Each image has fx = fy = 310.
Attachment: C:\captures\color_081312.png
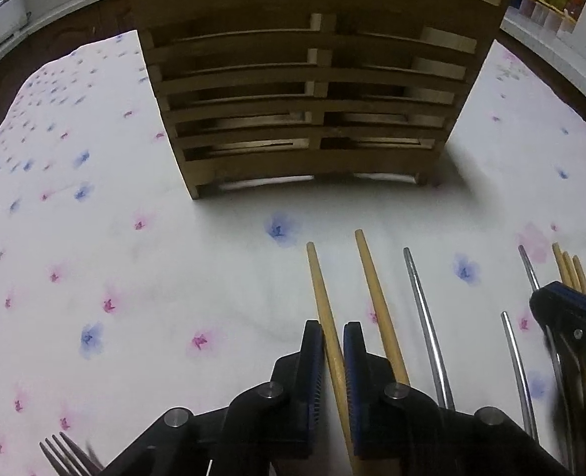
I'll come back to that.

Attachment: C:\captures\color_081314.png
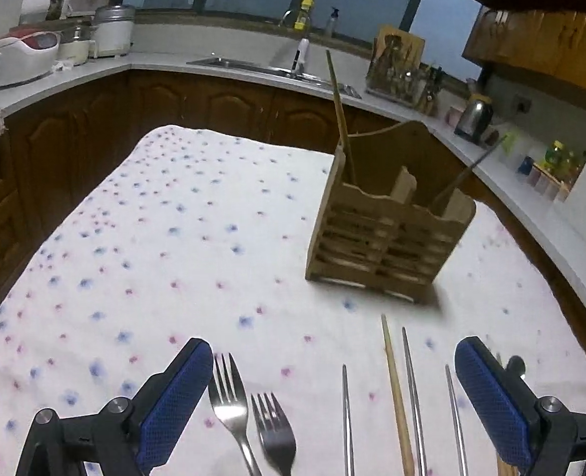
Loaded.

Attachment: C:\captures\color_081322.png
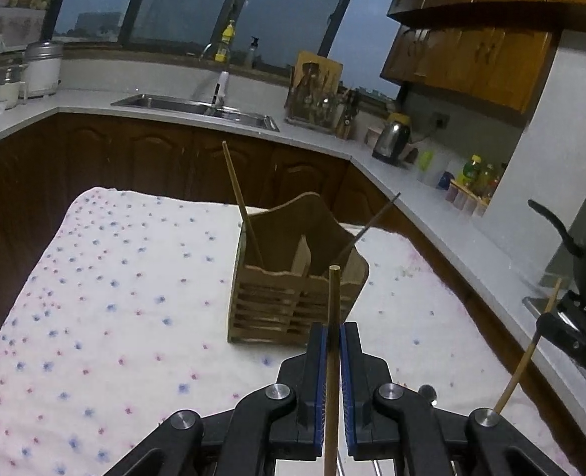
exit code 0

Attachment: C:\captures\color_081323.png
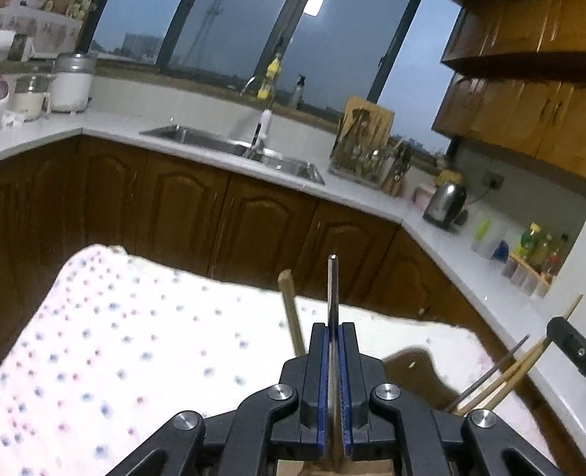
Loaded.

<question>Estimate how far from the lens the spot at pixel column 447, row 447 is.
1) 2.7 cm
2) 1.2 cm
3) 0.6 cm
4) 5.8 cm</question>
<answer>4</answer>
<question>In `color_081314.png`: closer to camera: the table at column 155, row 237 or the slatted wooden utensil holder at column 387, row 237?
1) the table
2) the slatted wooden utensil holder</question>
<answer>2</answer>
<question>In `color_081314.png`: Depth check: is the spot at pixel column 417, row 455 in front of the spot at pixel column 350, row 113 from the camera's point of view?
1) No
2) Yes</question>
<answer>2</answer>
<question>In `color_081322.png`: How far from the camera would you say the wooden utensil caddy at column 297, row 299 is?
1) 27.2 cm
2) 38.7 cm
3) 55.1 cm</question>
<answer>2</answer>
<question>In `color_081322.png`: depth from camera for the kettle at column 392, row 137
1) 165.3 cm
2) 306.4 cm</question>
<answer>1</answer>
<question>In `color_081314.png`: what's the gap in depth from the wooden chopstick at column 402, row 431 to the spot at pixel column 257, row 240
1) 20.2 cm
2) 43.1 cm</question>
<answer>1</answer>
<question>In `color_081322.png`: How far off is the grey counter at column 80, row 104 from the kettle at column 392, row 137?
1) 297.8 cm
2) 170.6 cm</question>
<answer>2</answer>
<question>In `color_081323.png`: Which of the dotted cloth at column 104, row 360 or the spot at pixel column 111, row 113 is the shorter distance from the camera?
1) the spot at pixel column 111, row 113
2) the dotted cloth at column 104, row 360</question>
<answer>2</answer>
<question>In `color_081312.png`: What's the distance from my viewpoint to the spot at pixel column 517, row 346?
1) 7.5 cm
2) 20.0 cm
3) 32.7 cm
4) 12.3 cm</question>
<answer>4</answer>
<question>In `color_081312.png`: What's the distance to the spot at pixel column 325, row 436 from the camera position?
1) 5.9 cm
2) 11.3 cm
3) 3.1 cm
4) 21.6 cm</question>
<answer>2</answer>
